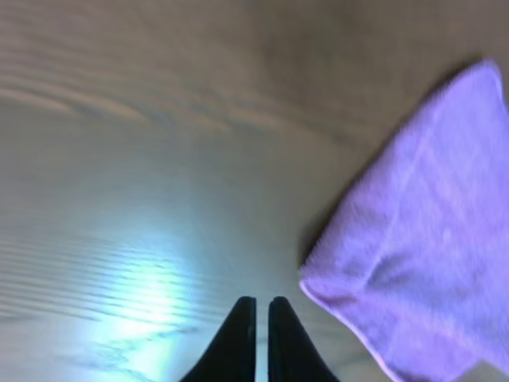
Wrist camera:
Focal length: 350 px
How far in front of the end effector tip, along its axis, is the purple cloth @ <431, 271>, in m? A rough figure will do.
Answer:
0.19 m.
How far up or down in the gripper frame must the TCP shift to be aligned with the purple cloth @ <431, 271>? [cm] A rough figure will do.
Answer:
Down 14 cm.
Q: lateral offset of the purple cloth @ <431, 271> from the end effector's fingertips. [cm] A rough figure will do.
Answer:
Right 16 cm.
